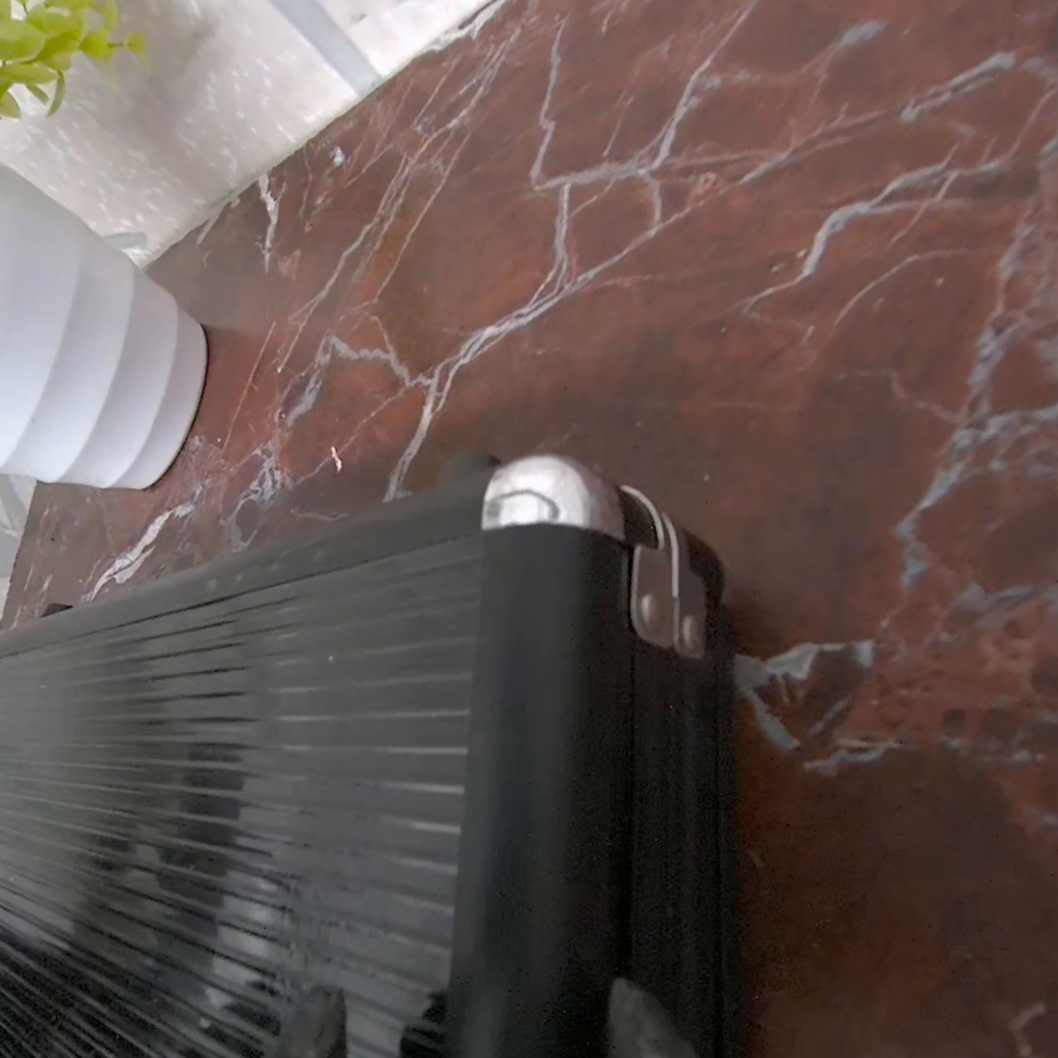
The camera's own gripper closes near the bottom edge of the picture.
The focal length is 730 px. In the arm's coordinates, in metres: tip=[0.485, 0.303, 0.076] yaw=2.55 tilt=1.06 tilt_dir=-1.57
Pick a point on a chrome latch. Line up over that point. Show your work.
Chrome latch: at (668, 594)
Spot straight below the gripper: (470, 1020)
Offset right in the image ≈ 0.024 m
Offset up in the image ≈ 0.054 m
Image right, in the arm's axes = (cos(yaw), sin(yaw)) = (cos(2.55), sin(2.55)) = (-0.830, 0.558)
Image up, in the arm's axes = (-sin(yaw), cos(yaw)) = (-0.558, -0.830)
Move = offset right · image right + offset up · image up = 0.024 · (-0.830, 0.558) + 0.054 · (-0.558, -0.830) = (-0.050, -0.031) m
Goal = tip + move = (0.485, 0.303) + (-0.050, -0.031) = (0.435, 0.272) m
Distance to move = √((-0.050)² + (-0.031)²) = 0.059 m
Lined up before the move (within 0.02 m)? 0.059 ≥ 0.02, so no
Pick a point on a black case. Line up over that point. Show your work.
Black case: at (363, 762)
Spot straight below the gripper: (470, 1020)
Offset right in the image ≈ -0.020 m
Offset up in the image ≈ 0.033 m
Image right, in the arm's axes = (cos(yaw), sin(yaw)) = (cos(2.55), sin(2.55)) = (-0.830, 0.558)
Image up, in the arm's axes = (-sin(yaw), cos(yaw)) = (-0.558, -0.830)
Move = offset right · image right + offset up · image up = -0.020 · (-0.830, 0.558) + 0.033 · (-0.558, -0.830) = (-0.002, -0.039) m
Goal = tip + move = (0.485, 0.303) + (-0.002, -0.039) = (0.483, 0.264) m
Distance to move = √((-0.002)² + (-0.039)²) = 0.039 m
Lined up before the move (within 0.02 m)? 0.039 ≥ 0.02, so no
